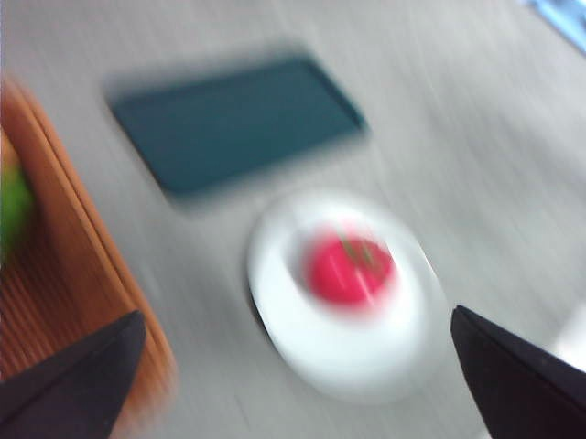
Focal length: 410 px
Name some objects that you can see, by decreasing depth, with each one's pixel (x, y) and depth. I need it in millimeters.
- dark green tray: [196, 135], 428 mm
- white plate: [385, 354], 372 mm
- red tomato: [352, 271], 356 mm
- brown box: [69, 280], 313 mm
- green vegetable: [16, 198], 307 mm

